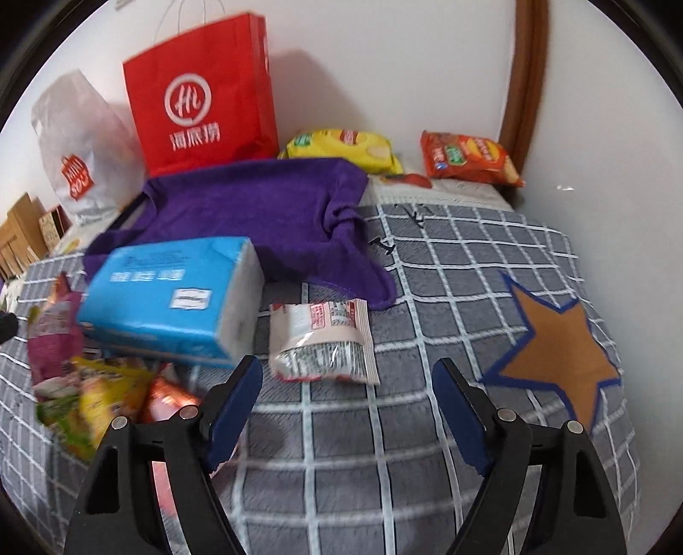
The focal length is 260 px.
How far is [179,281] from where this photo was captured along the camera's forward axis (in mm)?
147

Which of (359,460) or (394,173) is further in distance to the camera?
(394,173)

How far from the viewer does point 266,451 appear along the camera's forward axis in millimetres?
135

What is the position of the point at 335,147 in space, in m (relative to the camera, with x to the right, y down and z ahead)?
(-0.018, -0.217, 0.358)

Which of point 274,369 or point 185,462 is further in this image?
point 274,369

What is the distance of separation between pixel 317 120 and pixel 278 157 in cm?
14.2

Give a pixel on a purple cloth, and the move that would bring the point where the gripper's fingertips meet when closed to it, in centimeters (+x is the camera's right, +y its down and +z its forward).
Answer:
[255,205], offset (-11.6, -14.4, 17.6)

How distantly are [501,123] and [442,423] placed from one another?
0.588 meters

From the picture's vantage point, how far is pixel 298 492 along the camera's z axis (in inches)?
4.59

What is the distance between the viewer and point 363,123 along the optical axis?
1.400 feet

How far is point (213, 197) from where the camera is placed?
327 millimetres

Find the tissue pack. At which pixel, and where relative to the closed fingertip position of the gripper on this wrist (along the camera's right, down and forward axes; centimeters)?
(170, 294), offset (-11.4, -3.4, 1.2)

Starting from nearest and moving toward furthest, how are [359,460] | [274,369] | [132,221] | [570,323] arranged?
[359,460], [274,369], [570,323], [132,221]

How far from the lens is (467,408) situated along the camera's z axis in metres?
0.073

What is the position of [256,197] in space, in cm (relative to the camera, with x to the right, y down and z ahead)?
(-11.9, -12.3, 31.7)

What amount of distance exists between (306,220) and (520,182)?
0.405m

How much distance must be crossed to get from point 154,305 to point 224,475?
11.6 cm

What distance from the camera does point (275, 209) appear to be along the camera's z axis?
0.974 ft

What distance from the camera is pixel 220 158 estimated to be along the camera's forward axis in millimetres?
335
